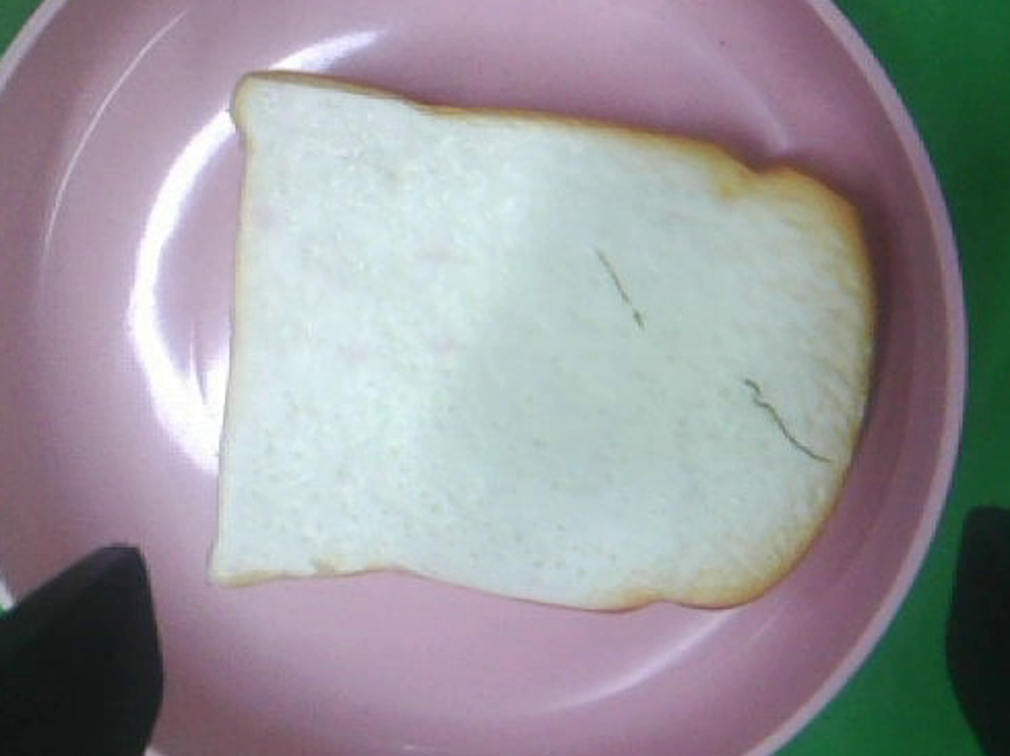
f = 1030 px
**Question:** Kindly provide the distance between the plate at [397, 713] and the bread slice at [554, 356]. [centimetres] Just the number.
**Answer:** 9.4

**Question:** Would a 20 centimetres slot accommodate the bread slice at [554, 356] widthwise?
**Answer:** yes

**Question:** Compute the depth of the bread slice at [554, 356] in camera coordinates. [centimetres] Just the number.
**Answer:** 21.1

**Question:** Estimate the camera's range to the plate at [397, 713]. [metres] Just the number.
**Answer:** 0.238

